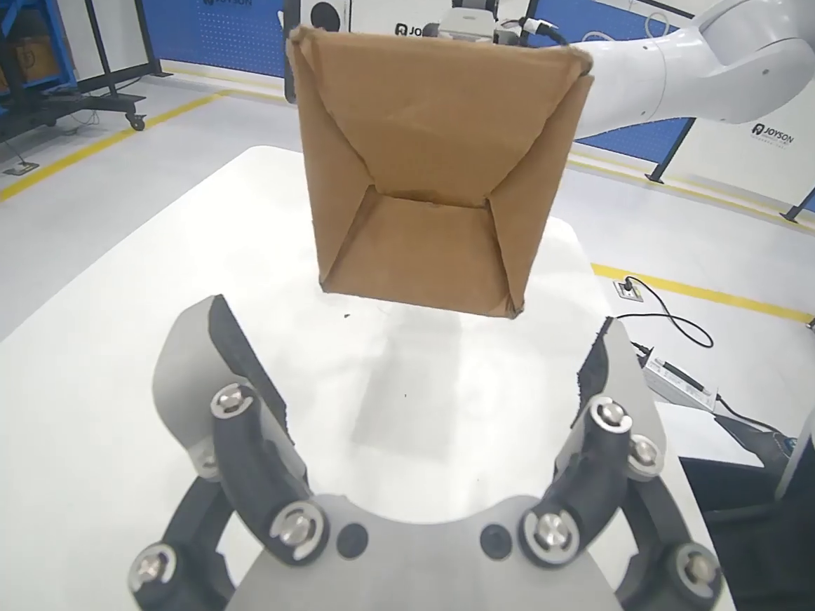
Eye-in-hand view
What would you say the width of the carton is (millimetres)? 79
